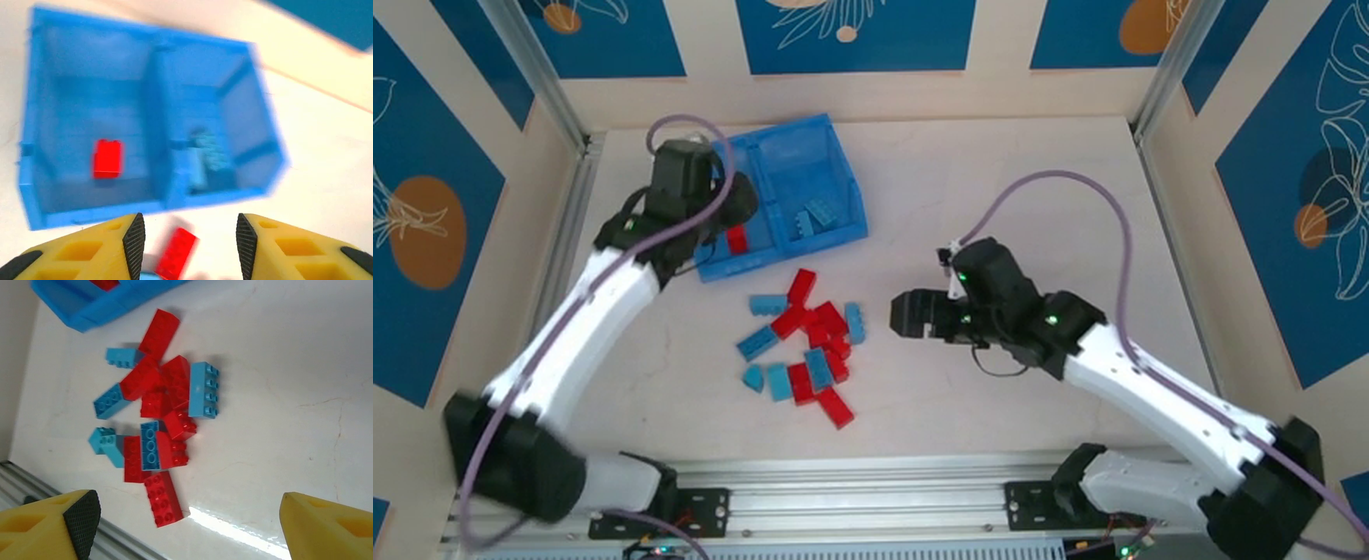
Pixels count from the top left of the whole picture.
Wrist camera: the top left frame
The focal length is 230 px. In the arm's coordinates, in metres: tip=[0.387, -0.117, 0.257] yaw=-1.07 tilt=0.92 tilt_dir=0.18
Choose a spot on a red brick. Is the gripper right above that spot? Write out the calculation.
Red brick: at (176, 252)
Spot straight below the gripper: (119, 234)
Error right in the picture ≈ 0.073 m
Error up in the picture ≈ -0.022 m
Picture right, in the arm's axes = (cos(yaw), sin(yaw)) = (cos(-1.07), sin(-1.07)) = (0.480, -0.877)
Picture up, in the arm's axes = (-sin(yaw), cos(yaw)) = (0.877, 0.480)
Move = error right × picture right + error up × picture up = 0.073 × (0.480, -0.877) + (-0.022) × (0.877, 0.480) = (0.016, -0.075) m
Goal = tip + move = (0.387, -0.117) + (0.016, -0.075) = (0.403, -0.192) m
Distance to move = √(0.016² + (-0.075)²) = 0.077 m
Lined up (within 0.02 m)? 0.077 ≥ 0.02, so no
